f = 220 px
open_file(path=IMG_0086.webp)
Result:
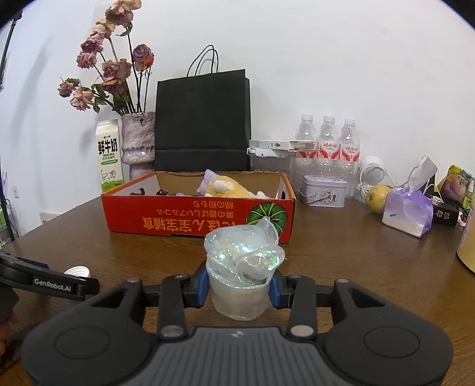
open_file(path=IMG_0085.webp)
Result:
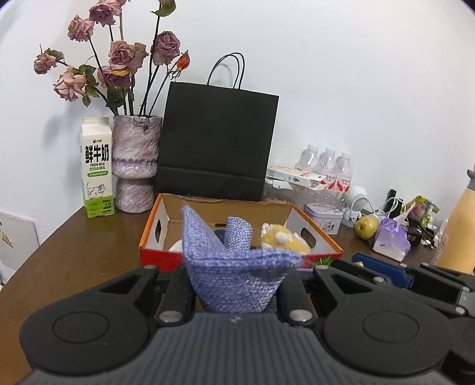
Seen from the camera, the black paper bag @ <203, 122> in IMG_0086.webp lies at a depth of fifty-two centimetres.
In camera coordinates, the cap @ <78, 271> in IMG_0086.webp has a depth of twenty-two centimetres.
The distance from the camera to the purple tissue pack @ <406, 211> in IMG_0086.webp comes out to thirty-five centimetres.
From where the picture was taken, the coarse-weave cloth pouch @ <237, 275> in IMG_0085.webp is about seven centimetres away.
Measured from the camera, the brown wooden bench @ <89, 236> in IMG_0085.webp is thirty-eight centimetres away.
